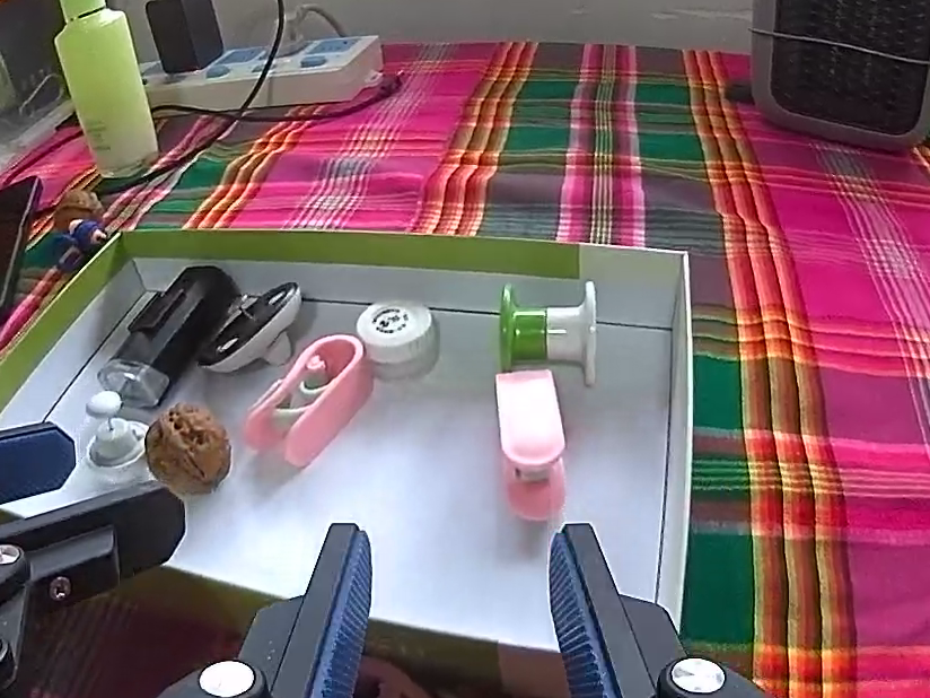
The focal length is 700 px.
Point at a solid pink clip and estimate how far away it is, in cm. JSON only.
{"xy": [323, 385], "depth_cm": 23.4}
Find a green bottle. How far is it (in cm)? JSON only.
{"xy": [97, 54], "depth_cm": 35.8}
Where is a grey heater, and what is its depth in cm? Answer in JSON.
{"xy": [850, 3], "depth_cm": 29.1}
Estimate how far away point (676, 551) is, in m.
0.15
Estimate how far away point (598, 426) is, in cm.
21.9
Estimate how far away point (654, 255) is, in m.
0.23
